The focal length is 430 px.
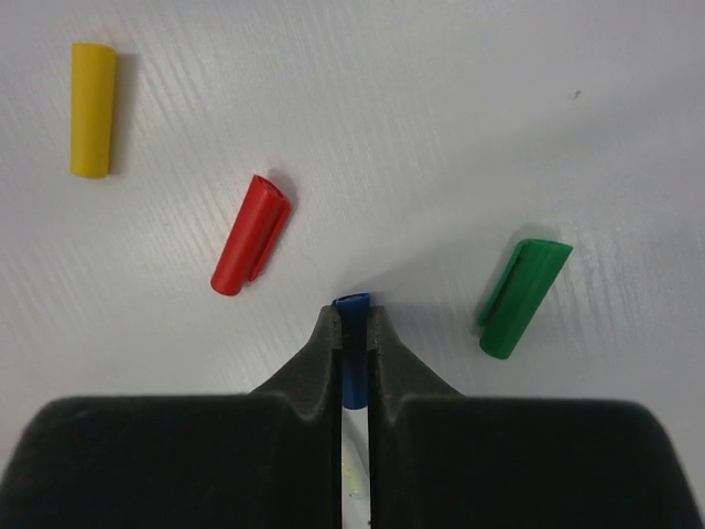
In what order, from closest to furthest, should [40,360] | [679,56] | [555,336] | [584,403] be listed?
[584,403], [679,56], [555,336], [40,360]

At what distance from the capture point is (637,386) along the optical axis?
0.145 m

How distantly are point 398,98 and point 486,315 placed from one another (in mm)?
74

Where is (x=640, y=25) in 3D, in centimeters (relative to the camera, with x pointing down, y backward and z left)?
(-6.7, -11.7, -7.7)

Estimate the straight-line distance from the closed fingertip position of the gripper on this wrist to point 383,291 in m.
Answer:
0.013

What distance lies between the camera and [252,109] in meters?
0.137

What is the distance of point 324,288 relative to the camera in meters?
0.150

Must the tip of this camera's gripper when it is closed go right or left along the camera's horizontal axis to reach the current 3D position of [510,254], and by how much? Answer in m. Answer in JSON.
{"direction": "right", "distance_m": 0.049}

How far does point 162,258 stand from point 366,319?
7.8cm

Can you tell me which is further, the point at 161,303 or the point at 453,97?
the point at 161,303

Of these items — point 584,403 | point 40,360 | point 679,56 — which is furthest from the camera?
point 40,360

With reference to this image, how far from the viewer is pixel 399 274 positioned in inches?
5.73

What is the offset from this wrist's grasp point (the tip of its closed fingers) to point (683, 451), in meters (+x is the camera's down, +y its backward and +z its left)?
(0.048, 0.000, -0.115)

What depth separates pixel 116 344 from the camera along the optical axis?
16.9cm

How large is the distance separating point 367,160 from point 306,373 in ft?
0.244

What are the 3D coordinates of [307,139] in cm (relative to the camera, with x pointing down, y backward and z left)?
(-4.1, -13.7, 1.6)

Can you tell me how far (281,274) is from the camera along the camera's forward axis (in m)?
0.151

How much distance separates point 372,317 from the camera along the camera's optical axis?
0.429 feet

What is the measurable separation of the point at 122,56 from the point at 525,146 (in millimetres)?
130

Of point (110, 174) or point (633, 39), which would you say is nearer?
point (633, 39)

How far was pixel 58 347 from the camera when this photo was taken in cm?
17.3

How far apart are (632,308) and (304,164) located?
0.116 m

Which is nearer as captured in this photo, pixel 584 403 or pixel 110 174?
pixel 584 403

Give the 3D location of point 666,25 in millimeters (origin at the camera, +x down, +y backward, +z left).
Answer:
(-66, -116, -83)

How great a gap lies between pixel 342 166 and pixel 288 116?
0.023 m

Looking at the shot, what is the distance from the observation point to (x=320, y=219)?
14.4 centimetres

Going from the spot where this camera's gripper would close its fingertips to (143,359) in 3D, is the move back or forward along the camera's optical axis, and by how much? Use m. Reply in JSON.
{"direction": "forward", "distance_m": 0.019}
